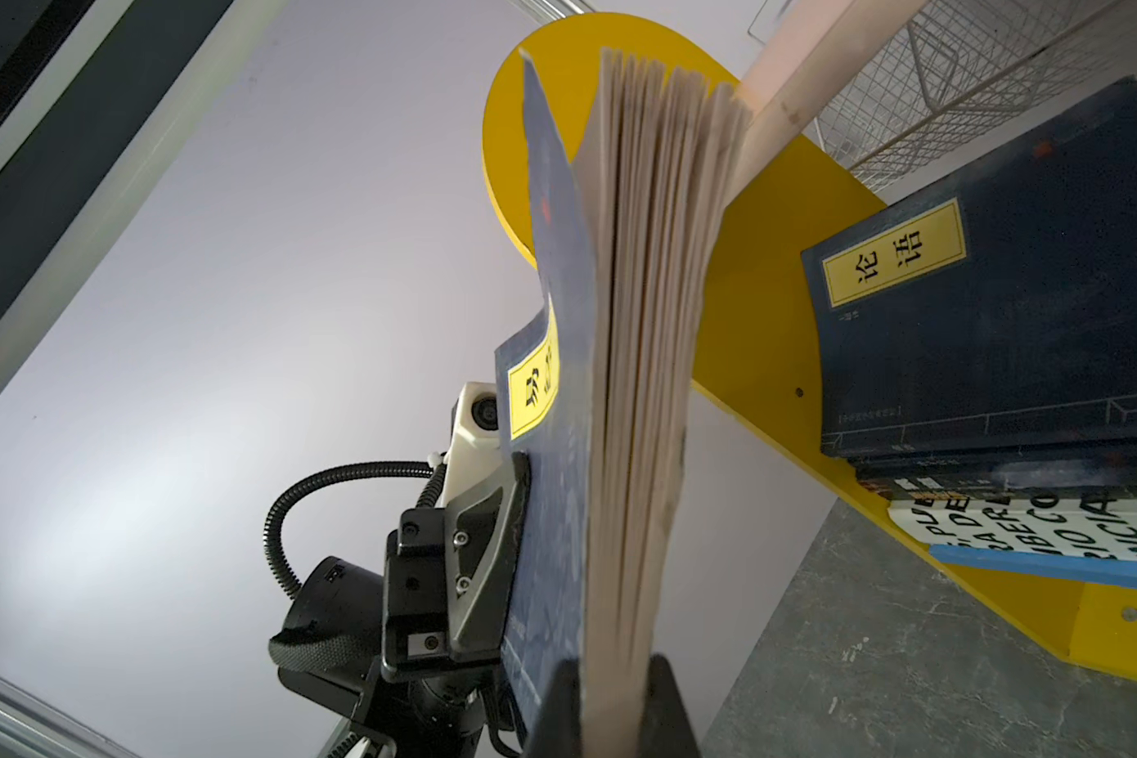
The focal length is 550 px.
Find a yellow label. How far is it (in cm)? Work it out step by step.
Position in the image: (916, 247)
Edges: (826, 280), (962, 227)
Span in pixels = √((962 − 826)² + (280 − 227)²) = 146 px
Actual span ≈ 8.6 cm
Depth = focal length × actual span / span in pixels = 550 × 8.6 / 146 = 32.4 cm
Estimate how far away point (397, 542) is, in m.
0.262
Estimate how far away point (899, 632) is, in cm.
53.1
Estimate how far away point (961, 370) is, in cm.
27.2
